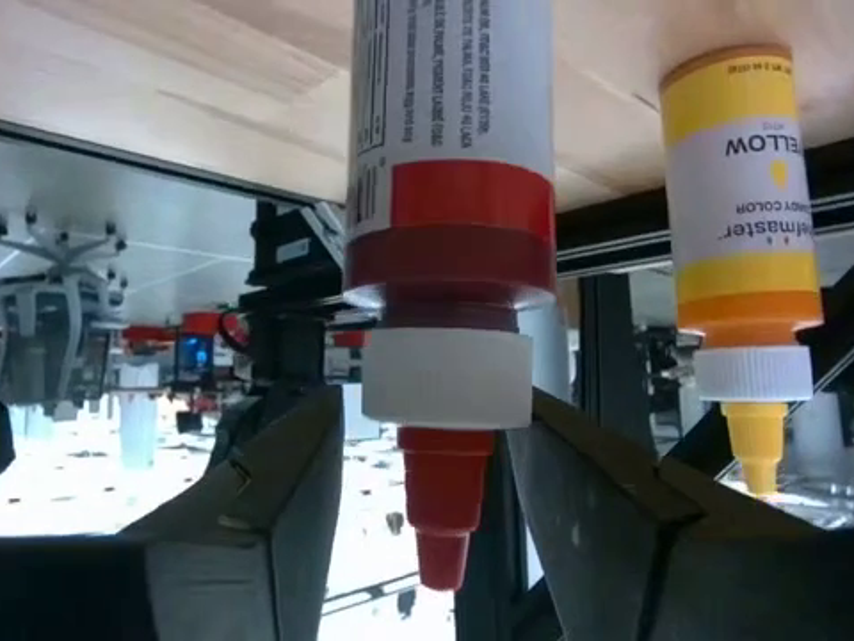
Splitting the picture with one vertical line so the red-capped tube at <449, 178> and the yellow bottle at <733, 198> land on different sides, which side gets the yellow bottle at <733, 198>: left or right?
right
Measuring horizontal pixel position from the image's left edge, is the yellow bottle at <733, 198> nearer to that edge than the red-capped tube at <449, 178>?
no
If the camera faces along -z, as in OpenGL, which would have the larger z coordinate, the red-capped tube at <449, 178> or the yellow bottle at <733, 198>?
the red-capped tube
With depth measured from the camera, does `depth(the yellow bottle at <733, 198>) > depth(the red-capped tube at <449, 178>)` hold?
yes
